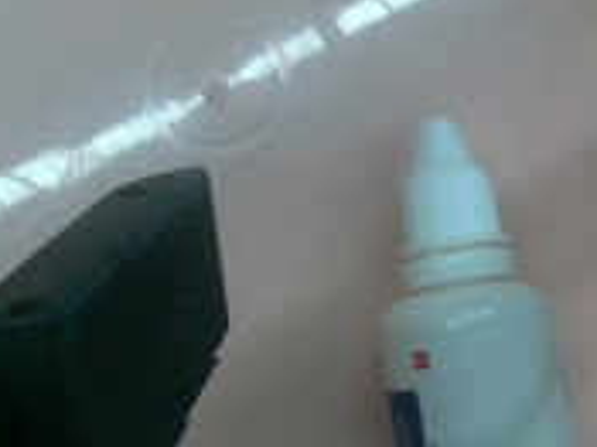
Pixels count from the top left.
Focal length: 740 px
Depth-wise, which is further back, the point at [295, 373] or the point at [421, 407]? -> The point at [295, 373]
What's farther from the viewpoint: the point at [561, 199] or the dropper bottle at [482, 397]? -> The point at [561, 199]
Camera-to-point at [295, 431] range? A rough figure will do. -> About 6 inches
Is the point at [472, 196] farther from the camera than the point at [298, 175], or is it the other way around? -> The point at [298, 175]
